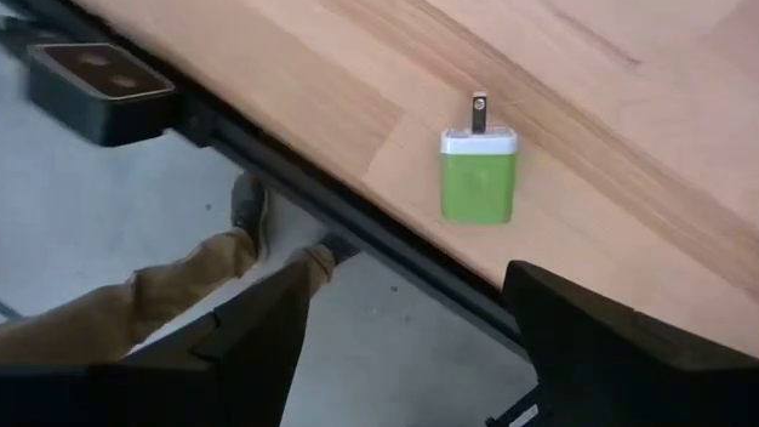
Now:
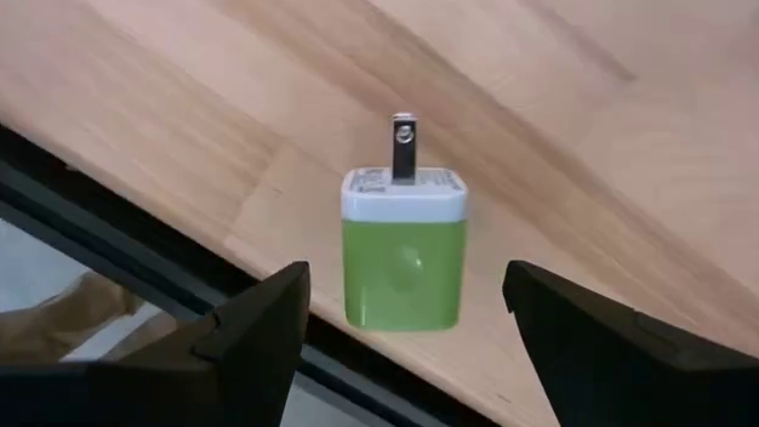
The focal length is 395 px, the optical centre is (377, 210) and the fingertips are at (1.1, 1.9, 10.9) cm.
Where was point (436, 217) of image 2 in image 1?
[498, 151]
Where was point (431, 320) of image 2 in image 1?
[493, 217]
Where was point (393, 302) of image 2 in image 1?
[469, 204]
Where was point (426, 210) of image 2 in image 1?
[492, 147]
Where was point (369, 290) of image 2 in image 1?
[454, 195]
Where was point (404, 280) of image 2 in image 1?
[476, 190]
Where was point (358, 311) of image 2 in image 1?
[447, 208]
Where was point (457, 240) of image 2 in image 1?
[511, 165]
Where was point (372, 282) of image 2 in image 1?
[456, 190]
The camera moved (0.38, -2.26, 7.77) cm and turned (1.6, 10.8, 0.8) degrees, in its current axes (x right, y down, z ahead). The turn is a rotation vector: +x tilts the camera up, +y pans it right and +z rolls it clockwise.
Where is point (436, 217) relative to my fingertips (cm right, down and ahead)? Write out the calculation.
In image 1: (498, 151)
Lens distortion: small
Corrected for the turn = (498, 151) rotated by (-1.6, -10.8, -0.8) degrees = (419, 163)
Disparity in y = 163 − 217 = -54 px
Pixels from centre = 163 − 210 = -47 px
Depth = (focal length × move down − pixels from centre × move ahead) ÷ disparity = (395 × (-2.26) − (-47) × 7.77) ÷ (-54) = (-892.7 − (-365.19)) ÷ (-54) = -527.51 ÷ (-54) = 9.8 cm
Right of the camera = (x − centre x) × depth ÷ focal length = (436 − 377) × 9.8 ÷ 395 = 1.5 cm
Down from the camera = (y − centre y) × depth ÷ focal length = (217 − 210) × 9.8 ÷ 395 = 0.2 cm
From the fingertips = (right, down, depth) − fingertips = (1.5, 0.2, 9.8) − (1.1, 1.9, 10.9) = (0.4, -1.7, -1.1) cm
Between the fingers? no
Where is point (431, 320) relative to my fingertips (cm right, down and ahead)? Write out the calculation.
In image 1: (493, 217)
Lens distortion: small
Corrected for the turn = (493, 217) rotated by (-1.6, -10.8, -0.8) degrees = (416, 227)
Disparity in y = 227 − 320 = -93 px
Pixels from centre = 227 − 210 = 17 px
Depth = (focal length × move down − pixels from centre × move ahead) ÷ disparity = (395 × (-2.26) − 17 × 7.77) ÷ (-93) = (-892.7 − 132.09) ÷ (-93) = -1024.79 ÷ (-93) = 11.0 cm
Right of the camera = (x − centre x) × depth ÷ focal length = (431 − 377) × 11.0 ÷ 395 = 1.5 cm
Down from the camera = (y − centre y) × depth ÷ focal length = (320 − 210) × 11.0 ÷ 395 = 3.1 cm
From the fingertips = (right, down, depth) − fingertips = (1.5, 3.1, 11.0) − (1.1, 1.9, 10.9) = (0.4, 1.2, 0.1) cm
Between the fingers? maybe
